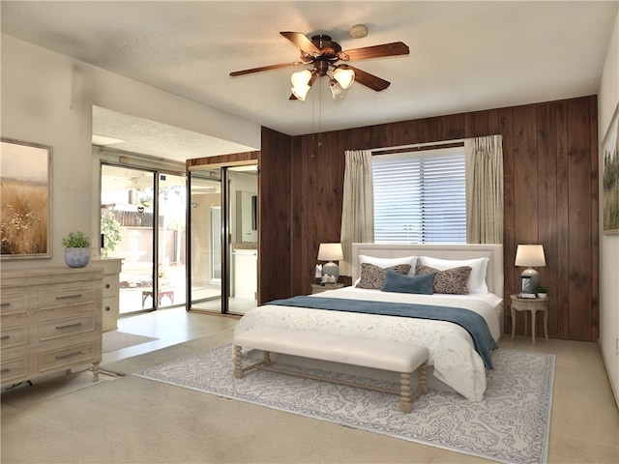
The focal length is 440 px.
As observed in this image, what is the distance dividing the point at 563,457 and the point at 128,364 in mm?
3483

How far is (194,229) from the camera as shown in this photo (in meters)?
6.97

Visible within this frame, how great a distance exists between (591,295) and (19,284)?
5.49 m

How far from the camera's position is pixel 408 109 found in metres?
5.43

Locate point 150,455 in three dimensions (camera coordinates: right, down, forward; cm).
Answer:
(-87, 122, 241)

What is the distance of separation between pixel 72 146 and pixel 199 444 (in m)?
2.75

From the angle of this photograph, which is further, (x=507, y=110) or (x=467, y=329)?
(x=507, y=110)

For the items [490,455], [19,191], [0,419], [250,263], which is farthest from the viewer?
[250,263]

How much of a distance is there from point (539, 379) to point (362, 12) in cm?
316

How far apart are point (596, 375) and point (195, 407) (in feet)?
10.8

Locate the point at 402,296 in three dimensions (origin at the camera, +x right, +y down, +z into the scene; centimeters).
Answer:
(97, 67, 462)

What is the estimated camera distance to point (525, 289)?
16.1 ft

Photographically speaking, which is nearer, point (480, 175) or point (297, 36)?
point (297, 36)

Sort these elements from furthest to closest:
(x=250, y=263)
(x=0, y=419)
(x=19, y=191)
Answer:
1. (x=250, y=263)
2. (x=19, y=191)
3. (x=0, y=419)

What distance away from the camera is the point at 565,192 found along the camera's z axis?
16.5ft

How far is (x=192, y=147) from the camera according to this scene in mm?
5957

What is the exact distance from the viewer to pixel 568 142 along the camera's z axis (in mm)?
5023

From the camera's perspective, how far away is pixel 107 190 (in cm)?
638

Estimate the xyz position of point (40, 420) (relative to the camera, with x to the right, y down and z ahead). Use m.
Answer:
(-1.74, 1.22, 2.86)

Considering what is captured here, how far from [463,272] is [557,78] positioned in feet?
7.08

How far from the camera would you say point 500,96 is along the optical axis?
492 centimetres

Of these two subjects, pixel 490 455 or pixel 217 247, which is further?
pixel 217 247

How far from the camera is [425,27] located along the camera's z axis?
3277mm
